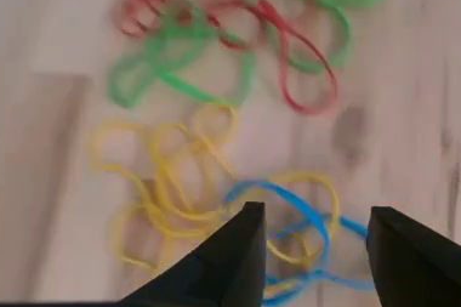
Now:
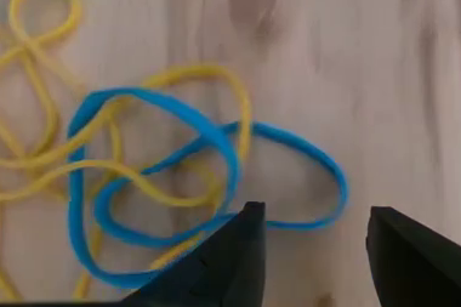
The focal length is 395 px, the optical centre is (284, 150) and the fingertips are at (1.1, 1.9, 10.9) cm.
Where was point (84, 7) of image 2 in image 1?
[241, 123]
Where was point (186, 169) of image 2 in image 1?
[295, 239]
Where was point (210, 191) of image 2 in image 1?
[308, 255]
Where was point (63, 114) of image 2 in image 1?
[220, 190]
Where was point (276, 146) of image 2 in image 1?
[354, 234]
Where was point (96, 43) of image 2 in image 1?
[245, 147]
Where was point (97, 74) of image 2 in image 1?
[244, 168]
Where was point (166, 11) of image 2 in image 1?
[292, 134]
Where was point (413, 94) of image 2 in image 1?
[441, 216]
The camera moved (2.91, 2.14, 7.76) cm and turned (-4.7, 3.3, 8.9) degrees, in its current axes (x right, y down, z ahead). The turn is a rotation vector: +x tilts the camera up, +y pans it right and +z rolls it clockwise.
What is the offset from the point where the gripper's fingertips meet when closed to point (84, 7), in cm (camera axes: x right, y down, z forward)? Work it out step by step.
In image 1: (241, 123)
Lens distortion: small
With the camera's turn undone = (241, 123) rotated by (4.7, -3.3, -8.9) degrees = (211, 99)
Shift in x = 211 − 84 = 127 px
Pixels from centre = 211 − 284 = -73 px
Depth = (focal length × move right − pixels from centre × move ahead) / shift = (395 × 2.91 − (-73) × 7.76) / 127 = (1149.45 − (-566.48)) / 127 = 1715.93 / 127 = 13.5 cm
Right of the camera = (x − centre x) × depth / focal length = (84 − 284) × 13.5 / 395 = -6.8 cm
Down from the camera = (y − centre y) × depth / focal length = (7 − 150) × 13.5 / 395 = -4.9 cm
Offset = (right, down, depth) − fingertips = (-6.8, -4.9, 13.5) − (1.1, 1.9, 10.9) = (-7.9, -6.8, 2.6) cm
Would closing now pinch that exact spot? no
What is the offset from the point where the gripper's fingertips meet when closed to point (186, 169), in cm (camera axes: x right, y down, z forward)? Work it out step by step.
In image 1: (295, 239)
Lens distortion: small
With the camera's turn undone = (295, 239) rotated by (4.7, -3.3, -8.9) degrees = (283, 205)
Shift in x = 283 − 186 = 97 px
Pixels from centre = 283 − 284 = -1 px
Depth = (focal length × move right − pixels from centre × move ahead) / shift = (395 × 2.91 − (-1) × 7.76) / 97 = (1149.45 − (-7.76)) / 97 = 1157.21 / 97 = 11.9 cm
Right of the camera = (x − centre x) × depth / focal length = (186 − 284) × 11.9 / 395 = -3.0 cm
Down from the camera = (y − centre y) × depth / focal length = (169 − 150) × 11.9 / 395 = 0.6 cm
Offset = (right, down, depth) − fingertips = (-3.0, 0.6, 11.9) − (1.1, 1.9, 10.9) = (-4.1, -1.3, 1.0) cm
Would closing now pinch that exact spot? maybe
